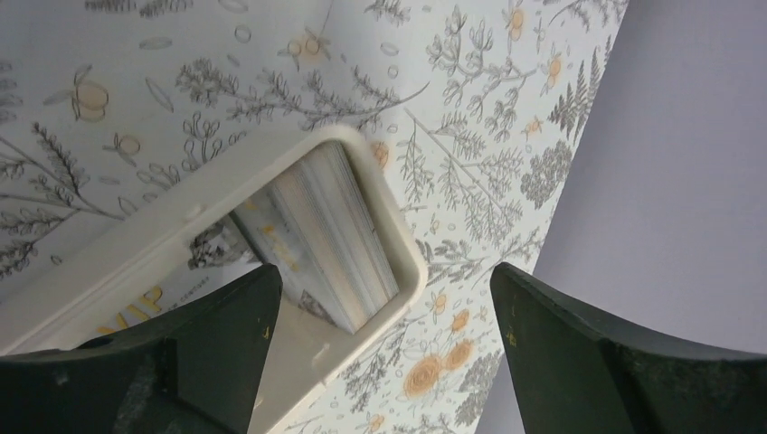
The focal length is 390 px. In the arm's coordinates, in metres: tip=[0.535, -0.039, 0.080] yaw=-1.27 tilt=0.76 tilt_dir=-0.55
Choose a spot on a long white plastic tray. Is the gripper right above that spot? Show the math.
Long white plastic tray: at (52, 316)
Where the gripper would land: (358, 250)
Offset right in the picture ~ -0.100 m
Offset up in the picture ~ 0.009 m, ignoring height (the point only appears below the landing spot because of the viewpoint)
Picture right, in the arm's axes = (cos(yaw), sin(yaw)) = (cos(-1.27), sin(-1.27)) = (0.296, -0.955)
Picture up, in the arm's axes = (-sin(yaw), cos(yaw)) = (0.955, 0.296)
Move = offset right * picture right + offset up * picture up = -0.100 * (0.296, -0.955) + 0.009 * (0.955, 0.296) = (-0.021, 0.098) m
Goal = tip + move = (0.535, -0.039) + (-0.021, 0.098) = (0.514, 0.059) m
Distance to move = sqrt((-0.021)**2 + 0.098**2) = 0.100 m
Lined up (within 0.02 m)? 0.100 >= 0.02, so no
